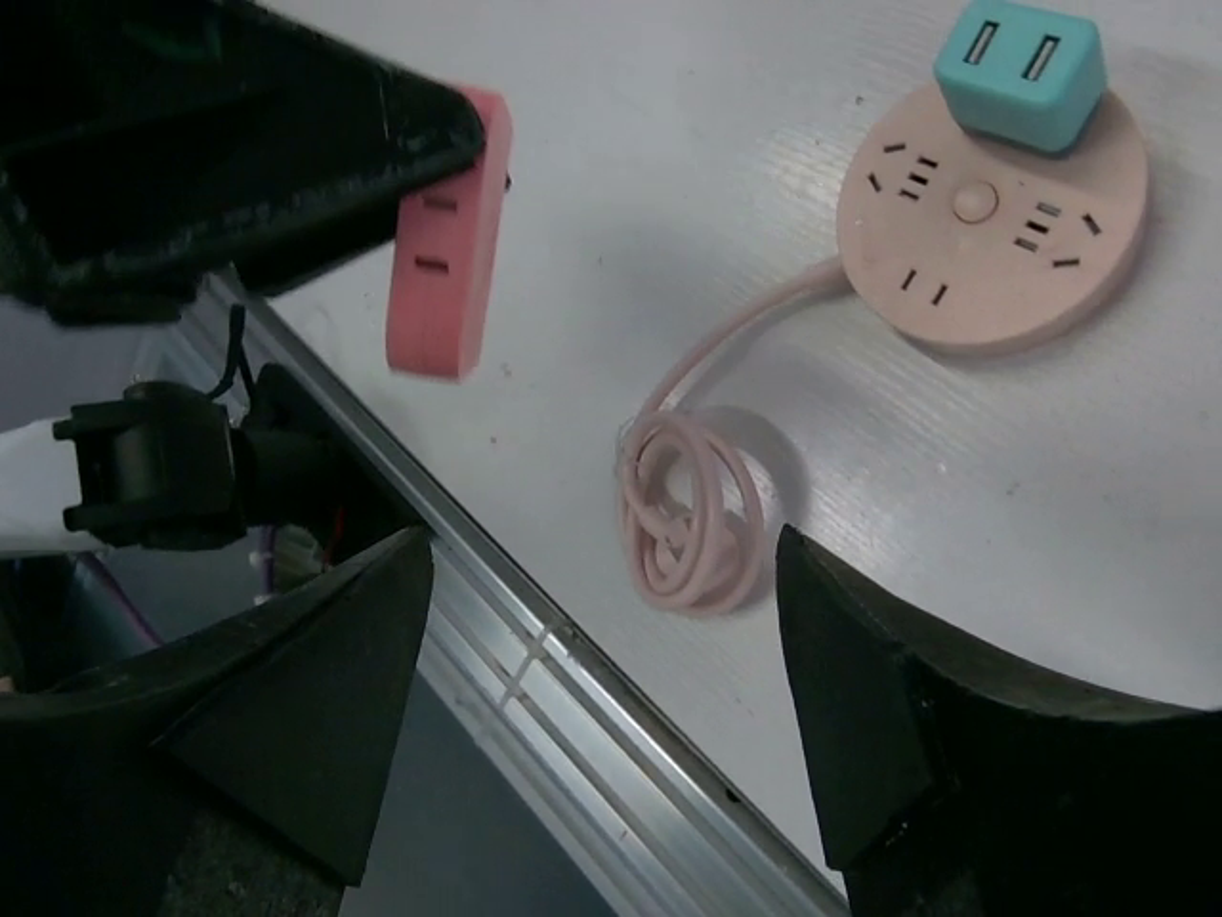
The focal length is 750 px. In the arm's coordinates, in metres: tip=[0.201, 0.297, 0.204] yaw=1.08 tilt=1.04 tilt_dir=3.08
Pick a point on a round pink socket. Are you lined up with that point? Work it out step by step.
Round pink socket: pixel (982, 243)
Spot straight below the gripper: (892, 512)
Offset right in the picture ≈ 0.041 m
Offset up in the picture ≈ 0.096 m
Picture right, in the arm's axes = (cos(yaw), sin(yaw)) = (cos(1.08), sin(1.08)) = (0.471, 0.882)
Picture up, in the arm's axes = (-sin(yaw), cos(yaw)) = (-0.882, 0.471)
Move = offset right × picture right + offset up × picture up = 0.041 × (0.471, 0.882) + 0.096 × (-0.882, 0.471) = (-0.065, 0.081) m
Goal = tip + move = (0.201, 0.297) + (-0.065, 0.081) = (0.136, 0.378) m
Length of the move = √((-0.065)² + 0.081²) = 0.104 m
Lined up (within 0.02 m)? 0.104 ≥ 0.02, so no
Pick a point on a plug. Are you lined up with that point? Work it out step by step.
Plug: pixel (1020, 71)
Spot straight below the gripper: (892, 512)
Offset right in the picture ≈ 0.060 m
Offset up in the picture ≈ 0.131 m
Picture right, in the arm's axes = (cos(yaw), sin(yaw)) = (cos(1.08), sin(1.08)) = (0.471, 0.882)
Picture up, in the arm's axes = (-sin(yaw), cos(yaw)) = (-0.882, 0.471)
Move = offset right × picture right + offset up × picture up = 0.060 × (0.471, 0.882) + 0.131 × (-0.882, 0.471) = (-0.087, 0.115) m
Goal = tip + move = (0.201, 0.297) + (-0.087, 0.115) = (0.114, 0.412) m
Length of the move = √((-0.087)² + 0.115²) = 0.144 m
Lined up (within 0.02 m)? 0.144 ≥ 0.02, so no
